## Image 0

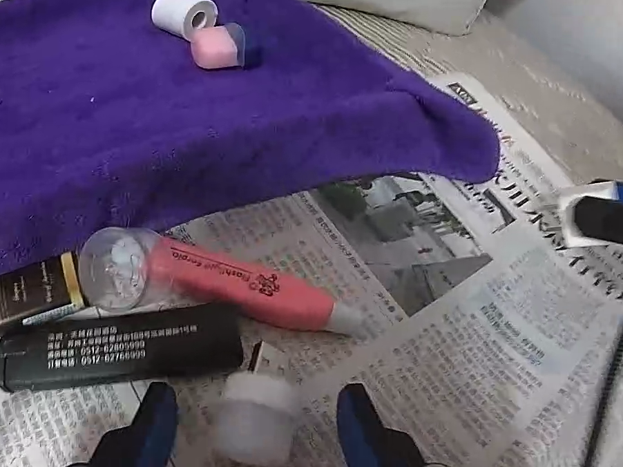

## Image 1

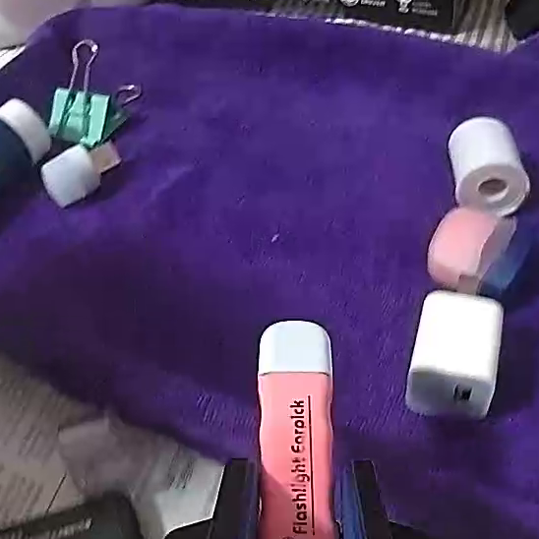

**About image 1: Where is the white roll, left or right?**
right

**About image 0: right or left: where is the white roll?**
left

